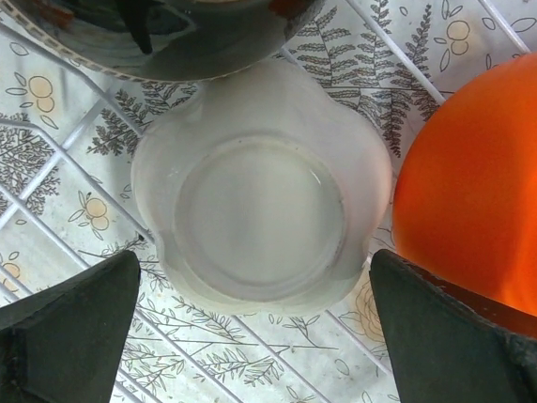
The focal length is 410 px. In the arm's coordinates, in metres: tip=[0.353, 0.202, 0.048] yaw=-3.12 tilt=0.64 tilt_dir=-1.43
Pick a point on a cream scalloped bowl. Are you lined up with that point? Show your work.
Cream scalloped bowl: at (263, 219)
Spot straight below the gripper: (254, 259)
Offset right in the image ≈ 0.005 m
Offset up in the image ≈ 0.021 m
Image right, in the arm's axes = (cos(yaw), sin(yaw)) = (cos(-3.12), sin(-3.12)) = (-1.000, -0.022)
Image up, in the arm's axes = (-sin(yaw), cos(yaw)) = (0.022, -1.000)
Move = offset right × image right + offset up × image up = 0.005 × (-1.000, -0.022) + 0.021 × (0.022, -1.000) = (-0.005, -0.021) m
Target = tip + move = (0.353, 0.202) + (-0.005, -0.021) = (0.348, 0.181) m
Distance to move = √((-0.005)² + (-0.021)²) = 0.022 m
Lined up (within 0.02 m)? 0.022 ≥ 0.02, so no
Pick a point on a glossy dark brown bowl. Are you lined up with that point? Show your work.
Glossy dark brown bowl: at (165, 27)
Spot straight below the gripper: (254, 259)
Offset right in the image ≈ -0.013 m
Offset up in the image ≈ 0.069 m
Image right, in the arm's axes = (cos(yaw), sin(yaw)) = (cos(-3.12), sin(-3.12)) = (-1.000, -0.022)
Image up, in the arm's axes = (-sin(yaw), cos(yaw)) = (0.022, -1.000)
Move = offset right × image right + offset up × image up = -0.013 × (-1.000, -0.022) + 0.069 × (0.022, -1.000) = (0.015, -0.069) m
Target = tip + move = (0.353, 0.202) + (0.015, -0.069) = (0.368, 0.133) m
Distance to move = √(0.015² + (-0.069)²) = 0.071 m
Lined up (within 0.02 m)? 0.071 ≥ 0.02, so no
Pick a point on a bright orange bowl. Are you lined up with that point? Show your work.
Bright orange bowl: at (530, 167)
Spot straight below the gripper: (254, 259)
Offset right in the image ≈ 0.081 m
Offset up in the image ≈ 0.037 m
Image right, in the arm's axes = (cos(yaw), sin(yaw)) = (cos(-3.12), sin(-3.12)) = (-1.000, -0.022)
Image up, in the arm's axes = (-sin(yaw), cos(yaw)) = (0.022, -1.000)
Move = offset right × image right + offset up × image up = 0.081 × (-1.000, -0.022) + 0.037 × (0.022, -1.000) = (-0.080, -0.039) m
Target = tip + move = (0.353, 0.202) + (-0.080, -0.039) = (0.273, 0.163) m
Distance to move = √((-0.080)² + (-0.039)²) = 0.089 m
Lined up (within 0.02 m)? 0.089 ≥ 0.02, so no
